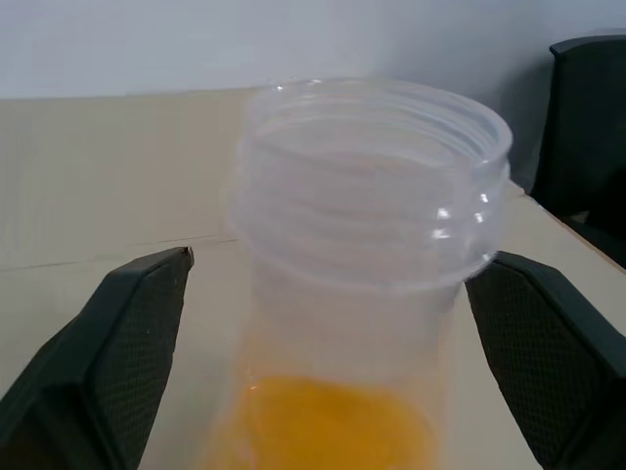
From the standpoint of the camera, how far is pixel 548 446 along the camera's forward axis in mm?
67

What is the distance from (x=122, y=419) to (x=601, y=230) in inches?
38.43

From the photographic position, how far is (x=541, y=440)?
0.07m

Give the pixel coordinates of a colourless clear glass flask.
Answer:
(368, 284)

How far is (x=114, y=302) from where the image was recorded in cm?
6.5

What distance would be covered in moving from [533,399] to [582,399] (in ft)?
0.04

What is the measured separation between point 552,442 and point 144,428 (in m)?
0.07

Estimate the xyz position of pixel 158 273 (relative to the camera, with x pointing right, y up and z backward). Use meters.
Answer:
(-0.031, -0.008, -0.079)

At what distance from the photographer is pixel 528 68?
32.98 inches

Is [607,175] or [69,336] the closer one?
[69,336]

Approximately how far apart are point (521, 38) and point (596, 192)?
0.37 metres

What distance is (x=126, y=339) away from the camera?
63 millimetres

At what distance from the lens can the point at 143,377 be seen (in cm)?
6.8

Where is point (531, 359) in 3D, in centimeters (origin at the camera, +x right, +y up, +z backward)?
(4.1, -2.3, -7.1)

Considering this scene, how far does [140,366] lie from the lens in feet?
0.22

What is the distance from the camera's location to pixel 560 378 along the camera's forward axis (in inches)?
2.51

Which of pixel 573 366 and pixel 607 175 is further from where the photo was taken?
pixel 607 175

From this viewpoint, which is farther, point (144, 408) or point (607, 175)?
point (607, 175)
